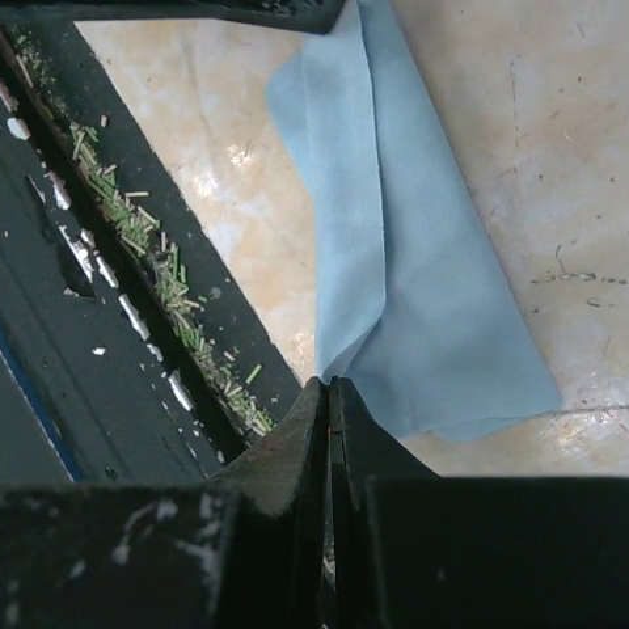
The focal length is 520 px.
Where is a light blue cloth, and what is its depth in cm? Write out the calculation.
Position in the image: (419, 321)
Edges: (296, 57), (463, 439)
Size in the image = √((463 − 296)² + (439 − 57)²) = 417 px
Physical size ≈ 13.5 cm
Depth = focal length × physical size ÷ size in the image = 520 × 13.5 ÷ 417 = 16.8 cm
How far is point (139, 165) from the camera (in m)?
0.209
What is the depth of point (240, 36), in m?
0.174
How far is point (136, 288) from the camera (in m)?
0.204
